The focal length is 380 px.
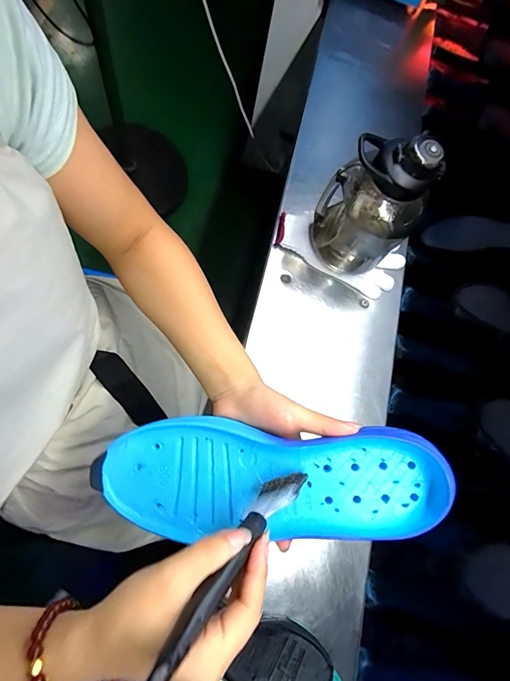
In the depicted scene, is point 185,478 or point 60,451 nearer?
point 185,478

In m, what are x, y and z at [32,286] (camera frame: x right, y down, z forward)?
(-0.128, -0.031, 0.217)

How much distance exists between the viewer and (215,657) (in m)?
0.200

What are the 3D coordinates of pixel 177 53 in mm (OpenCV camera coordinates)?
(-293, -1077, 1417)

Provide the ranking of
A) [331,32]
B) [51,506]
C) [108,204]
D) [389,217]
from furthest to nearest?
[331,32] > [389,217] > [51,506] > [108,204]

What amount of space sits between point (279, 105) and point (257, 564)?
1222 millimetres

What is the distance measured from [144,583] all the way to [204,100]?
1.560 meters

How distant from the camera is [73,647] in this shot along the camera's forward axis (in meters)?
0.211

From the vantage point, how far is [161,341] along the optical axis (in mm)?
527

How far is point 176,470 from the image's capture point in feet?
1.055

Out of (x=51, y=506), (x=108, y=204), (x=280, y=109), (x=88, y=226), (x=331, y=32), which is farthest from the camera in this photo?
(x=280, y=109)

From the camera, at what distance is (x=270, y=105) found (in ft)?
3.770

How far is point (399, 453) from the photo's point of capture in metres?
0.306

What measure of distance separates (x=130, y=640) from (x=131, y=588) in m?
0.024

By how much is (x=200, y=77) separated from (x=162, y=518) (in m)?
1.561

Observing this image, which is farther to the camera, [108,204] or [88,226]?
[88,226]

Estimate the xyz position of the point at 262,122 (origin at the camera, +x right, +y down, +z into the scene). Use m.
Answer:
(0.024, -0.705, 1.220)

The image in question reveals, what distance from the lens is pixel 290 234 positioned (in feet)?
2.053

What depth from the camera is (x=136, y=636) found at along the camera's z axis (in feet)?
0.672

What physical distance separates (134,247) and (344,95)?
691mm

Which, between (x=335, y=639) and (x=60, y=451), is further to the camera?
(x=335, y=639)

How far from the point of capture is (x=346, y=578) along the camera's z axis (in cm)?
50.5

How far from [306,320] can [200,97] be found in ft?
3.931
